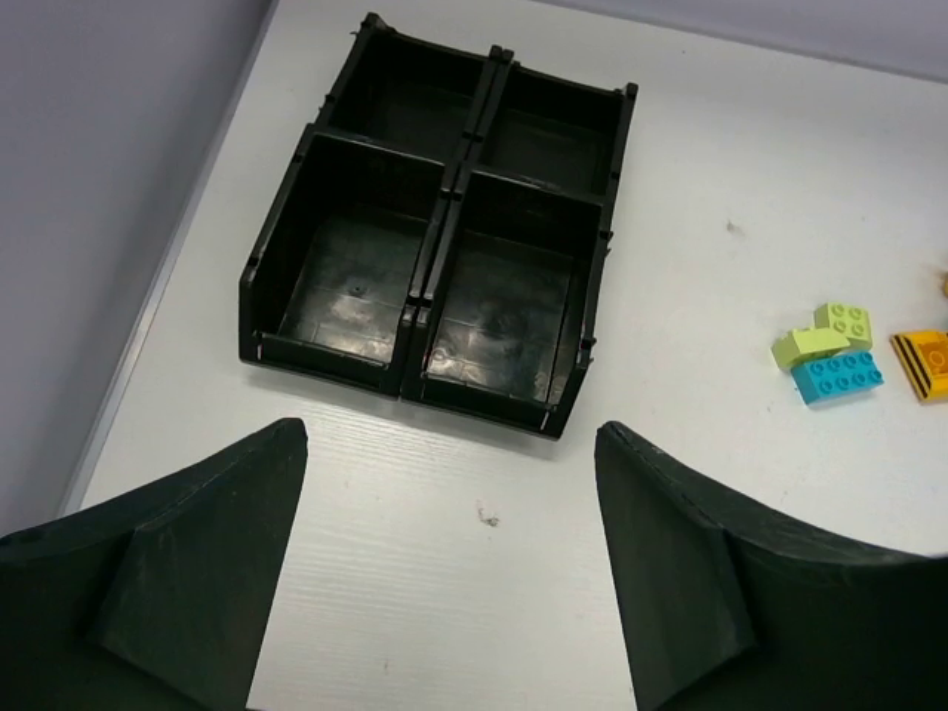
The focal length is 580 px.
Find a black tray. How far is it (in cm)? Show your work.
Pixel: (341, 258)
Endpoints: (309, 373), (370, 145)
Apparent size = sqrt((370 - 309)**2 + (373 - 145)**2) = 236 px
Actual size ~ 17.3 cm
Depth = focal length * actual size / apparent size = 580 * 17.3 / 236 = 42.5 cm
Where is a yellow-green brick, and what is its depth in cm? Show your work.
Pixel: (848, 319)
Endpoints: (822, 306), (871, 336)
Apparent size = sqrt((871 - 822)**2 + (336 - 306)**2) = 57 px
Actual size ~ 4.7 cm
Depth = focal length * actual size / apparent size = 580 * 4.7 / 57 = 47.8 cm
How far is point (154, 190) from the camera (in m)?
0.51
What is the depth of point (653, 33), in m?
0.63
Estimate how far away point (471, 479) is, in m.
0.43
